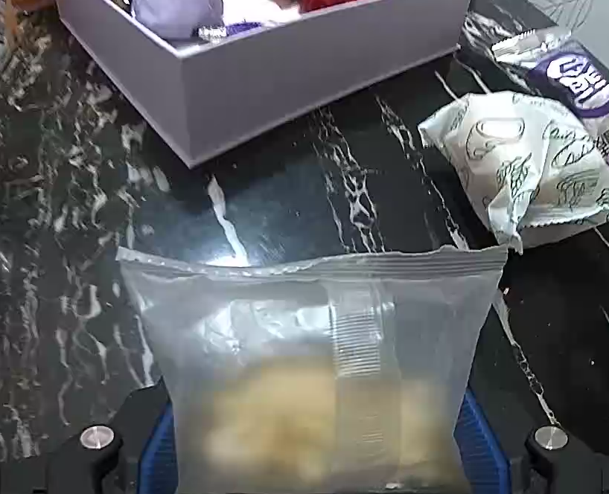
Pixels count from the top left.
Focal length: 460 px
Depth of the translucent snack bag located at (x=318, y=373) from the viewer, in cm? 8.5 cm
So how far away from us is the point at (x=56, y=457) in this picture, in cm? 6.8 cm
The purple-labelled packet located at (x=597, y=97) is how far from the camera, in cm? 21.1 cm
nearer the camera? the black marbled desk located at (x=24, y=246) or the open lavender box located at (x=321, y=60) the black marbled desk
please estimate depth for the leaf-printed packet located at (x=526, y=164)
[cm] 16.0 cm
